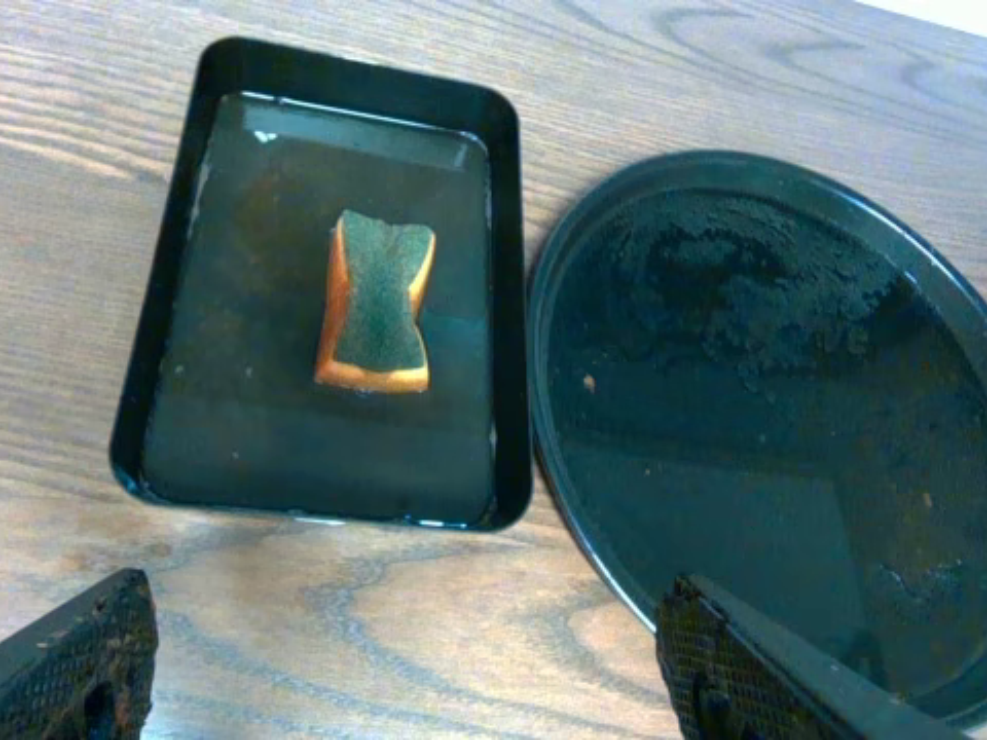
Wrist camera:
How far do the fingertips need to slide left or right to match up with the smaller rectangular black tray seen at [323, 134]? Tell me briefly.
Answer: For the smaller rectangular black tray seen at [323, 134]: 5.2 cm left.
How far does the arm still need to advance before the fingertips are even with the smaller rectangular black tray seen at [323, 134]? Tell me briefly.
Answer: Roughly 35.7 cm.
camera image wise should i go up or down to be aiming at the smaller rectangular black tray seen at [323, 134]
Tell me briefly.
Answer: It's up.
